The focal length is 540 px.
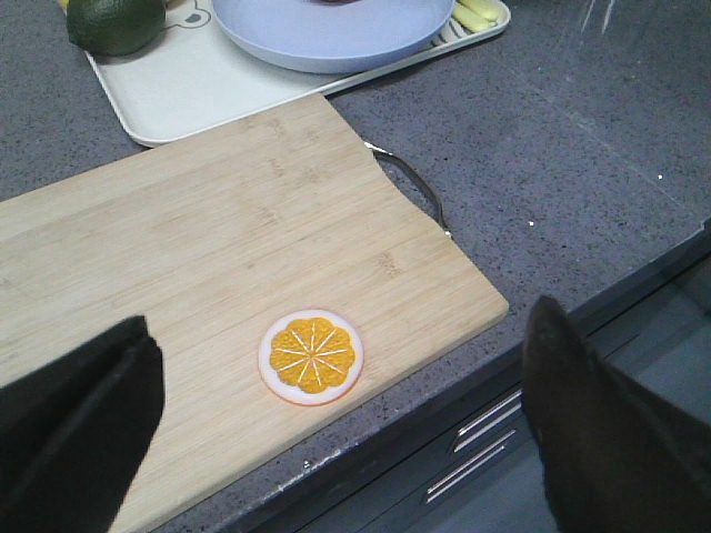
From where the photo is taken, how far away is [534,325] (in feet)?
0.337

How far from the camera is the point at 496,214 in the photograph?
393 millimetres

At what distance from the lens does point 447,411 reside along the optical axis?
34.4cm

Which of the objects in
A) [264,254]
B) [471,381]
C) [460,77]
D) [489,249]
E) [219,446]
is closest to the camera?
[219,446]

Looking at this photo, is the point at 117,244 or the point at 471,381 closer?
the point at 471,381

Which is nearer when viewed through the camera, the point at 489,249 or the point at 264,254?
the point at 264,254

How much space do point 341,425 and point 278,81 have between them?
306mm

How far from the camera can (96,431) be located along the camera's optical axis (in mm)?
80

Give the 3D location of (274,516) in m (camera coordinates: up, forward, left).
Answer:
(-0.145, 0.289, 0.043)

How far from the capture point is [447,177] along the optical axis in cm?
41.5

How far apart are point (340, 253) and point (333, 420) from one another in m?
0.105

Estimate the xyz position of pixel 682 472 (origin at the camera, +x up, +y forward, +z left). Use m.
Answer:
(-0.027, 0.064, -0.038)

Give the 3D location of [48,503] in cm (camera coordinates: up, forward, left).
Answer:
(-3.3, 6.9, 3.9)

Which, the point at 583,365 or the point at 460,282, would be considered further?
the point at 460,282

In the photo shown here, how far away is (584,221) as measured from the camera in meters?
0.390

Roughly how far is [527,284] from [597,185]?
11.4 centimetres

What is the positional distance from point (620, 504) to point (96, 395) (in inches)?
2.97

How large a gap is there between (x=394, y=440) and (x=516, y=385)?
11.5 centimetres

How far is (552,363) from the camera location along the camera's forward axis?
0.095 m

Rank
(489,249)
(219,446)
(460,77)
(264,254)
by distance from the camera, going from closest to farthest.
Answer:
1. (219,446)
2. (264,254)
3. (489,249)
4. (460,77)

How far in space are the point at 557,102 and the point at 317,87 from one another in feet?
0.679

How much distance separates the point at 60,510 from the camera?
0.236 feet

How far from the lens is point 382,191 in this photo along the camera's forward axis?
0.385 metres
